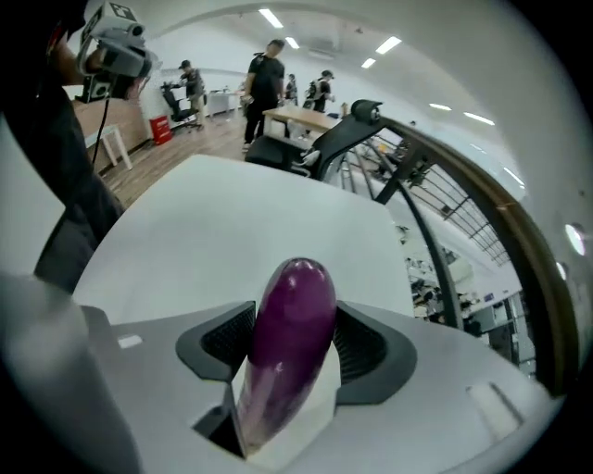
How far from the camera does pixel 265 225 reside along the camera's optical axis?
0.795 ft

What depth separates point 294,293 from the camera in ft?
0.290

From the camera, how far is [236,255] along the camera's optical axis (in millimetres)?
198

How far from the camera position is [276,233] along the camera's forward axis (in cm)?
23.7

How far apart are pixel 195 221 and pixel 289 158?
2.275 ft

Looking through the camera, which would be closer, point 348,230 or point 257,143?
point 348,230

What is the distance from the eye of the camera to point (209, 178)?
0.283 metres

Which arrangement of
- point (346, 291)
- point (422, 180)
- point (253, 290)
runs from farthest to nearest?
1. point (422, 180)
2. point (346, 291)
3. point (253, 290)

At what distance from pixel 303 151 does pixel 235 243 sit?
26.74 inches

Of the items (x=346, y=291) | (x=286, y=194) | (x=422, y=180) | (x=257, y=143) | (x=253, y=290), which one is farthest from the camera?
(x=422, y=180)

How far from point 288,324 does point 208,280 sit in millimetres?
143

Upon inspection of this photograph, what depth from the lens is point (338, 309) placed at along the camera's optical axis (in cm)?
9.5

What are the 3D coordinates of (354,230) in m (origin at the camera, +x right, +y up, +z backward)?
(0.124, 0.010, -0.285)

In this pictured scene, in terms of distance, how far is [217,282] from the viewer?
0.169m

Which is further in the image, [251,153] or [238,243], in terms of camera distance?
[251,153]

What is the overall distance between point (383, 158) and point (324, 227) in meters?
0.742

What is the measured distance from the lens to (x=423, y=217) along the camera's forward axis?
35.5 centimetres

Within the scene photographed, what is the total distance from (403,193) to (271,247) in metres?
0.590

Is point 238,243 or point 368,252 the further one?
point 368,252

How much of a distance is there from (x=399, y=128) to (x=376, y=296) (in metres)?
0.803

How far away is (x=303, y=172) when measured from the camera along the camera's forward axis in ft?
2.769

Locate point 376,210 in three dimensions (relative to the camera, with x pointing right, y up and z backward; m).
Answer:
(0.219, 0.066, -0.348)

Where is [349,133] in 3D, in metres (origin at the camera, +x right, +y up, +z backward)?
(0.358, 0.678, -0.785)
